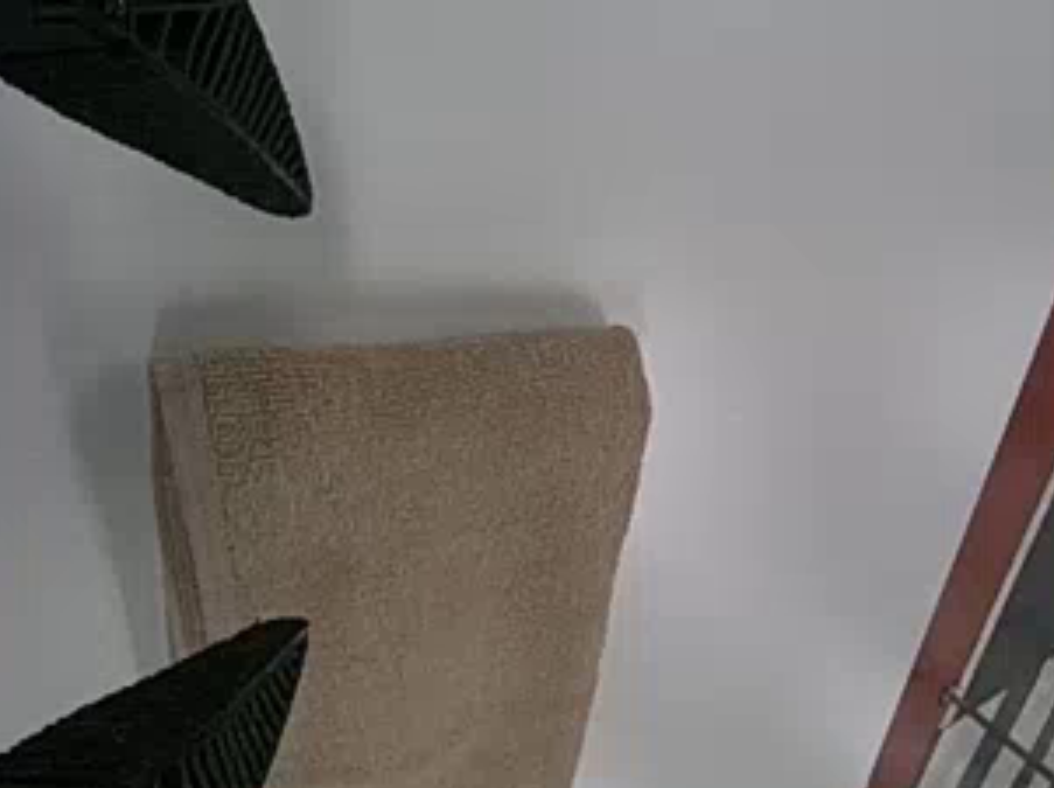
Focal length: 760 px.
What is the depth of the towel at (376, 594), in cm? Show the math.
Actual size ~ 16.8 cm
Endpoints: (172, 607), (615, 579)
Size in the image = sqrt((615 - 172)**2 + (607 - 579)**2) = 444 px
Depth = focal length * actual size / size in the image = 760 * 16.8 / 444 = 28.8 cm
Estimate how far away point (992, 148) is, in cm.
39.1
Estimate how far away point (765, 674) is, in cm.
50.8
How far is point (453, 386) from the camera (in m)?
0.251
